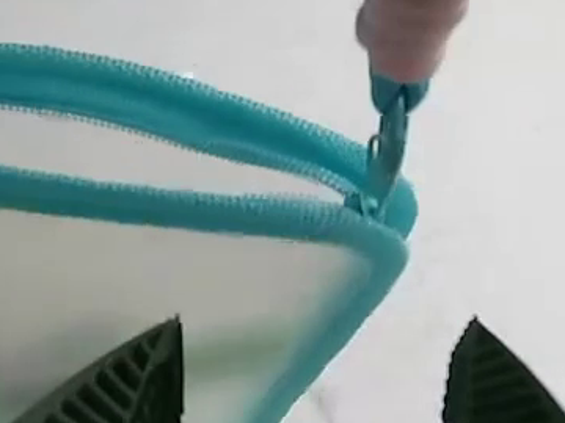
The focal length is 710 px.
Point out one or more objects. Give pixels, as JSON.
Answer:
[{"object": "pouch", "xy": [109, 287]}]

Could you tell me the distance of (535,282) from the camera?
0.446 m

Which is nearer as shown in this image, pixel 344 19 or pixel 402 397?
pixel 402 397

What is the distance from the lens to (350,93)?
491 mm

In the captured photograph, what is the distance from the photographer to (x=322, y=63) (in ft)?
1.636

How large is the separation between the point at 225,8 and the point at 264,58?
5.0cm

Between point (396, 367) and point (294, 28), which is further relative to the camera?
point (294, 28)

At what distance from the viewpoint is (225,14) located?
492 millimetres

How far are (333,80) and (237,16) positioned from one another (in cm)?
8.2

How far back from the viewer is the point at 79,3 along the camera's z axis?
0.450 m

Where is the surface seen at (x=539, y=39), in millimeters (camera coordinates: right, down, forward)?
(207, -140, 597)

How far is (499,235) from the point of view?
1.504 feet

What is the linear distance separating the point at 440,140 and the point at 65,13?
0.262 metres

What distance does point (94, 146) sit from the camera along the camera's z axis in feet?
1.265

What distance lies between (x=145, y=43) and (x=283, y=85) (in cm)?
9.5

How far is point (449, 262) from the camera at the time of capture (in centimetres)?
43.2

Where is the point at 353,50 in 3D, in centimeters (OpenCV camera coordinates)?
(5.1, -11.7, 51.8)
